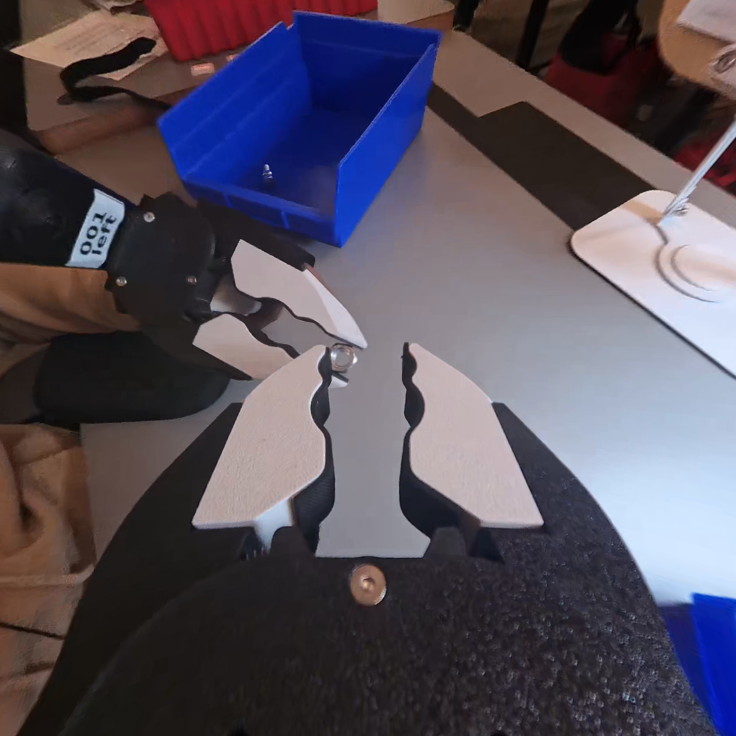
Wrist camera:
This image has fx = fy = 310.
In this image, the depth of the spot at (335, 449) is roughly 0.266 m.
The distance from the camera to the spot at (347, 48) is 0.420 m.
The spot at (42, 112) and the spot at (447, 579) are 0.792 m apart.
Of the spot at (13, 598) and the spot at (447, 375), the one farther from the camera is the spot at (13, 598).
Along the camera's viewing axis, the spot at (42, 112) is 0.475 m out.
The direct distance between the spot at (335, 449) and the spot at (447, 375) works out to 0.183 m.
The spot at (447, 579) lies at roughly 0.050 m from the camera.
